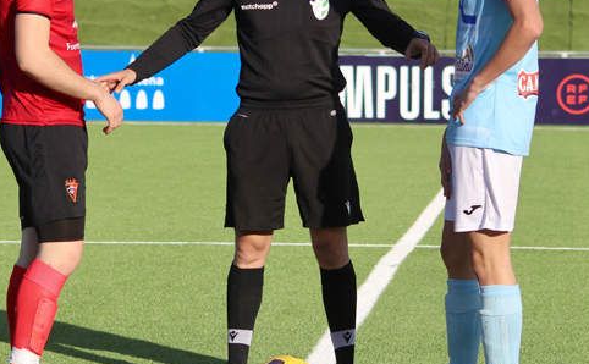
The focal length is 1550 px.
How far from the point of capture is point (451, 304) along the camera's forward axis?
19.6 feet

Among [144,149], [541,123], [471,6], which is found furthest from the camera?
[541,123]

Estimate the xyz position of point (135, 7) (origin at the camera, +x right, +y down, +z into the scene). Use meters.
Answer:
(-3.31, -3.62, 32.09)

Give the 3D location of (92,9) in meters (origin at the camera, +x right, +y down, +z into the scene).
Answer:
(-4.19, -3.59, 32.01)

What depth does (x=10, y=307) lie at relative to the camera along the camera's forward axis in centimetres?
614

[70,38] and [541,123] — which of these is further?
[541,123]

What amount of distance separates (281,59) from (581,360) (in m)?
1.97

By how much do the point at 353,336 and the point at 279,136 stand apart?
2.85 ft

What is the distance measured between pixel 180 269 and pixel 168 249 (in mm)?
924

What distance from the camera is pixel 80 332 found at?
300 inches

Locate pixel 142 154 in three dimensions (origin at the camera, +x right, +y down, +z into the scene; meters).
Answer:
(-1.85, -0.33, 18.83)

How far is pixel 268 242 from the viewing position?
6.46m

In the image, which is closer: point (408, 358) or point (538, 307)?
point (408, 358)

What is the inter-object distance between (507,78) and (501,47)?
0.18m

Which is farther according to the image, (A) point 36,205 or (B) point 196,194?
(B) point 196,194

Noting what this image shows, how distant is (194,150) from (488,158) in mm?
13983

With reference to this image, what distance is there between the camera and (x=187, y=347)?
7.30 meters

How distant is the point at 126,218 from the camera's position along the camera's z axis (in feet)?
41.1

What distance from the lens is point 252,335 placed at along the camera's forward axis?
271 inches

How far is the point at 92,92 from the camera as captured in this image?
569 centimetres

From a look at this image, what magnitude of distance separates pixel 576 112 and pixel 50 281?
1921 centimetres

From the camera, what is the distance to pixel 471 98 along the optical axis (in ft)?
17.9

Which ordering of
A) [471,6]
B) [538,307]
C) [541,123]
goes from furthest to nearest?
[541,123] > [538,307] > [471,6]
